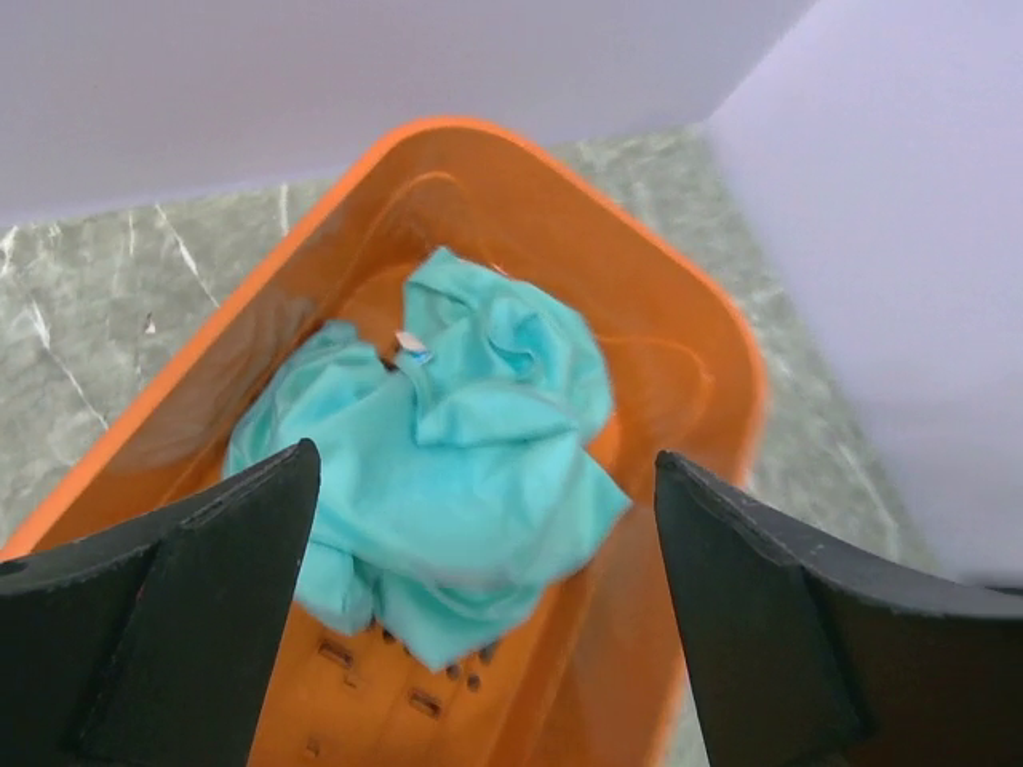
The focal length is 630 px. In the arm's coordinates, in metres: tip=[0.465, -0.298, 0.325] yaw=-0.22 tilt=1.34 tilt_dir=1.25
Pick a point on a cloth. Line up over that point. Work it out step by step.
Cloth: at (467, 496)
Going straight down, the gripper lands at: (336, 574)
Offset right in the picture: about 0.077 m
Offset up in the picture: about 0.056 m
Picture right, in the arm's axes = (cos(yaw), sin(yaw)) = (cos(-0.22), sin(-0.22)) = (0.976, -0.218)
Picture up, in the arm's axes = (-sin(yaw), cos(yaw)) = (0.218, 0.976)
Move = offset right * picture right + offset up * picture up = 0.077 * (0.976, -0.218) + 0.056 * (0.218, 0.976) = (0.087, 0.038) m
Target = tip + move = (0.465, -0.298) + (0.087, 0.038) = (0.552, -0.260) m
Distance to move = sqrt(0.087^2 + 0.038^2) = 0.095 m
Already lined up (within 0.02 m)? 0.095 >= 0.02, so no
